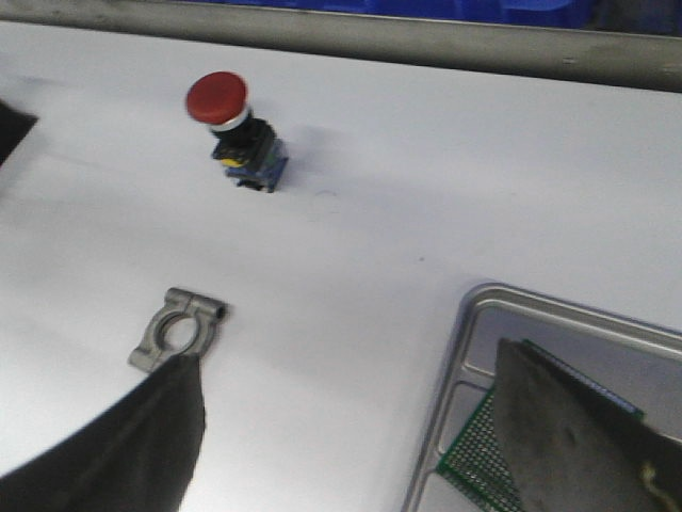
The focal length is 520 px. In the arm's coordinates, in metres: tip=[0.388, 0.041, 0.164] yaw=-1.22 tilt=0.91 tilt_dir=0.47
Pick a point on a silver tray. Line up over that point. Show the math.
Silver tray: at (631, 356)
Spot straight below the gripper: (401, 480)
Offset right in the image ≈ 0.113 m
Offset up in the image ≈ 0.051 m
Image right, in the arm's axes = (cos(yaw), sin(yaw)) = (cos(-1.22), sin(-1.22)) = (0.344, -0.939)
Image up, in the arm's axes = (-sin(yaw), cos(yaw)) = (0.939, 0.344)
Move = offset right * image right + offset up * image up = 0.113 * (0.344, -0.939) + 0.051 * (0.939, 0.344) = (0.087, -0.089) m
Target = tip + move = (0.388, 0.041) + (0.087, -0.089) = (0.475, -0.048) m
Length of the move = sqrt(0.087^2 + (-0.089)^2) = 0.124 m
Lined up already (within 0.02 m)? 0.124 >= 0.02, so no
